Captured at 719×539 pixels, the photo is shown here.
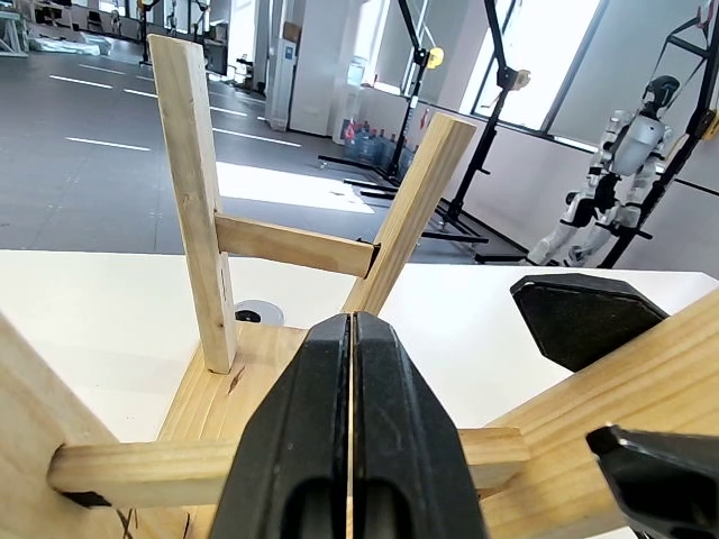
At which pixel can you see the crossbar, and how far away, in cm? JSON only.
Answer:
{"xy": [134, 468], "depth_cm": 9.3}

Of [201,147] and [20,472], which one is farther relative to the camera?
[201,147]

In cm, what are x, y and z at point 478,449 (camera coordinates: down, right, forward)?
(5.1, 3.9, 11.3)

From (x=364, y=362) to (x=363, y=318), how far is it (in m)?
0.021

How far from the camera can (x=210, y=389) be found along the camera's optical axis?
27.5cm

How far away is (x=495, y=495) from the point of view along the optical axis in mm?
122

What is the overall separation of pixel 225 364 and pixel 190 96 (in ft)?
0.637

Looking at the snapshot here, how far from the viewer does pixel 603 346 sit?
114mm

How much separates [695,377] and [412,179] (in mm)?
182

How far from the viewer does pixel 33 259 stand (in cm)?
36.2

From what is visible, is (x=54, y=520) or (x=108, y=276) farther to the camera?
(x=108, y=276)

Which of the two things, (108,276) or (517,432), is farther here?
(108,276)

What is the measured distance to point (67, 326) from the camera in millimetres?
302

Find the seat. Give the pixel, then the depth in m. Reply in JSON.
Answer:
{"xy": [265, 358], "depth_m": 0.314}

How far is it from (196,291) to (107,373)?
113 mm

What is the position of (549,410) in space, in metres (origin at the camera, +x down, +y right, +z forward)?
(0.042, 0.068, 0.123)

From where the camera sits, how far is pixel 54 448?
9.1 centimetres

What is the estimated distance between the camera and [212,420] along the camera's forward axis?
0.829 feet

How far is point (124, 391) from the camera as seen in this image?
264 millimetres
